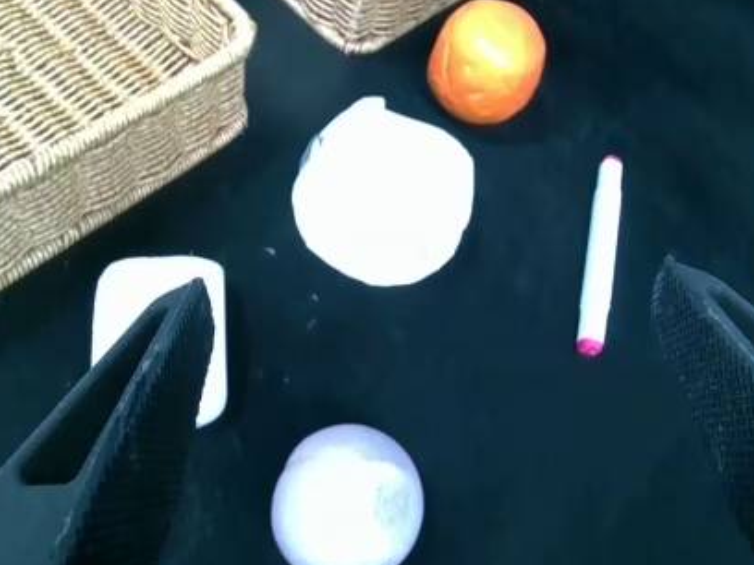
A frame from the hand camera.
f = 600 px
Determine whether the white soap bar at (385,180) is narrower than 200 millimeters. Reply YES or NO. YES
